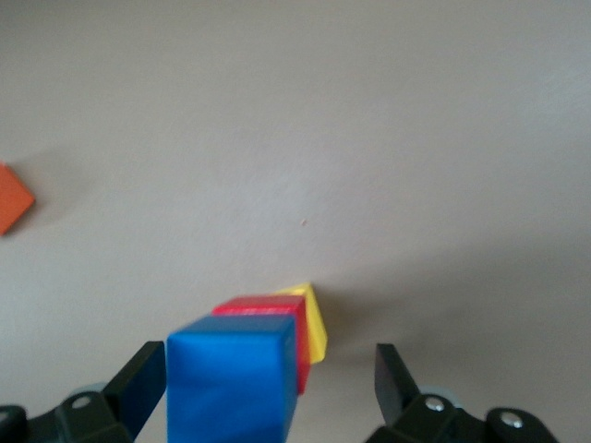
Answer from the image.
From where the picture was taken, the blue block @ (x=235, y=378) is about 0.138 meters away.
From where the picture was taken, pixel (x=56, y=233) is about 0.325 meters away.
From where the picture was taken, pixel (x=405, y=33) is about 0.293 meters away.
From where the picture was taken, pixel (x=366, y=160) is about 0.292 meters away.
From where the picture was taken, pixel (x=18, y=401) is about 0.322 meters away.
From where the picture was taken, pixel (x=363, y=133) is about 0.294 meters away.
